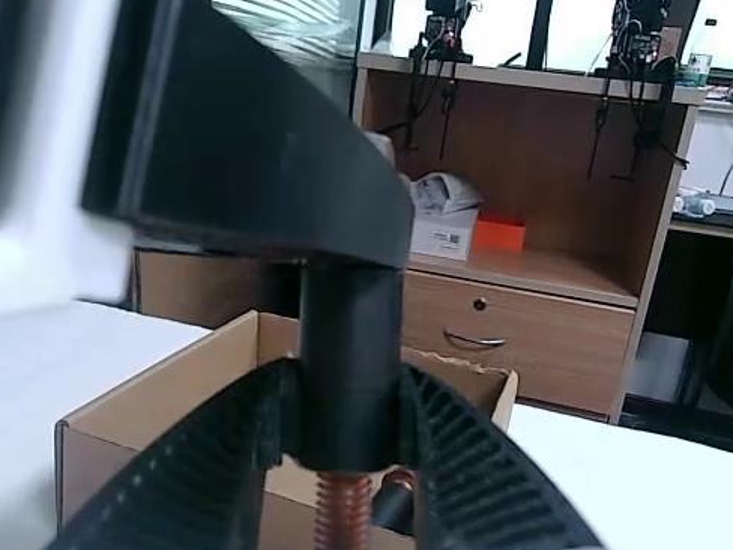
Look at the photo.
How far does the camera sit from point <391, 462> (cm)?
12.5 centimeters.
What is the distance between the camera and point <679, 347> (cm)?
184.2 centimeters.
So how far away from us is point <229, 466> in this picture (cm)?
9.9 centimeters.
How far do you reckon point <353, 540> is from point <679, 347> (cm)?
192.1 centimeters.
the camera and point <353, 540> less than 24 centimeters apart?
Yep.
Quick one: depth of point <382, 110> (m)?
1.198 meters.
